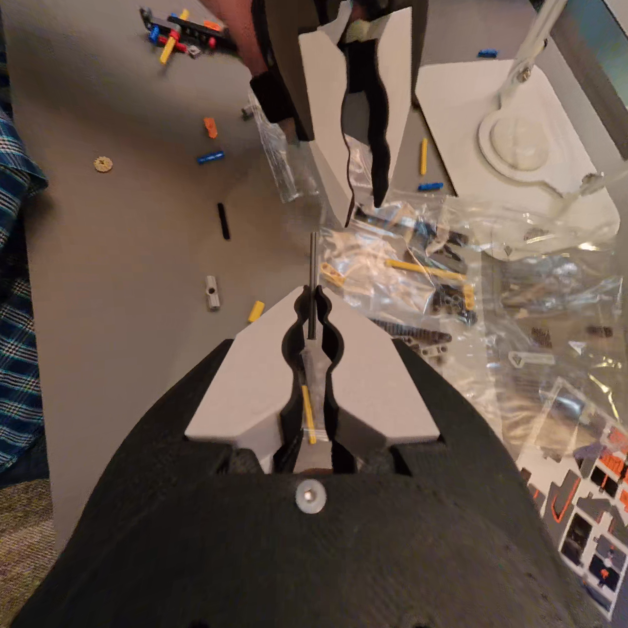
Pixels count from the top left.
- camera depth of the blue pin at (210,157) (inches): 8.7
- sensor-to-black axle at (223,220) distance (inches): 8.3
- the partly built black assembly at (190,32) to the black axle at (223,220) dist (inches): 7.8
